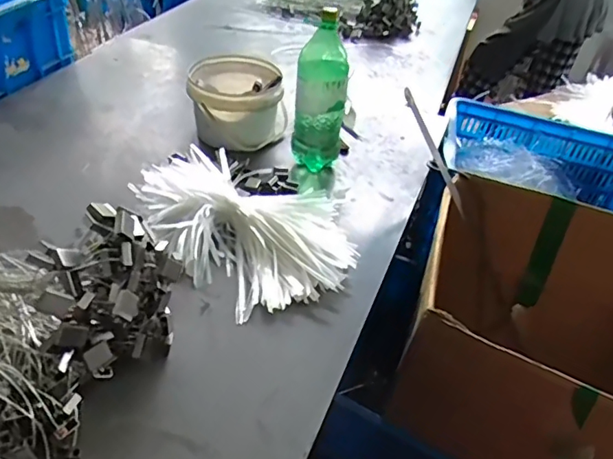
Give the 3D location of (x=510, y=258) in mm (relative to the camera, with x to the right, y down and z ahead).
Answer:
(476, 66, 1232)

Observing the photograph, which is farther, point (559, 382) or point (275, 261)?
point (275, 261)

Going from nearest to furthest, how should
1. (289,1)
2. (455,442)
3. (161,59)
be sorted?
(455,442)
(161,59)
(289,1)

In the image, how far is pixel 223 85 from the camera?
4.287 feet

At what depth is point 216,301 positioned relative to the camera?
83.5 centimetres

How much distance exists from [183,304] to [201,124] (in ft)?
1.780

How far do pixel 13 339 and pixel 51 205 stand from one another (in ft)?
1.465

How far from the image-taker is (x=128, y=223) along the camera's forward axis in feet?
2.163

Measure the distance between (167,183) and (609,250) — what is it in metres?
0.917

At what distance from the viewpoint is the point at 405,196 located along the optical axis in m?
1.145

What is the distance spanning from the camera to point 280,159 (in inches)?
49.09

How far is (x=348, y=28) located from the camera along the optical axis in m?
2.048

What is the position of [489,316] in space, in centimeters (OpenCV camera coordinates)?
(45.3, 21.5, 130.9)

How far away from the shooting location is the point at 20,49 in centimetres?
136.6

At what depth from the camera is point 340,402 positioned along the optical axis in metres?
1.068

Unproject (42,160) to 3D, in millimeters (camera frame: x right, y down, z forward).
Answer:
(-559, -146, 1120)

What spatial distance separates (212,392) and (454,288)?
2.588 feet

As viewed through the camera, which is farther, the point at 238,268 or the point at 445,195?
the point at 445,195

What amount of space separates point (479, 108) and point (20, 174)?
50.51 inches

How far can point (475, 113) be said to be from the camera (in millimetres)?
1660

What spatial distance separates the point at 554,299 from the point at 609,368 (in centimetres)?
19.0

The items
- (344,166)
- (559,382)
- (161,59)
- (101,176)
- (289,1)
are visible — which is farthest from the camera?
(289,1)

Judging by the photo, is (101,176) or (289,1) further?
(289,1)
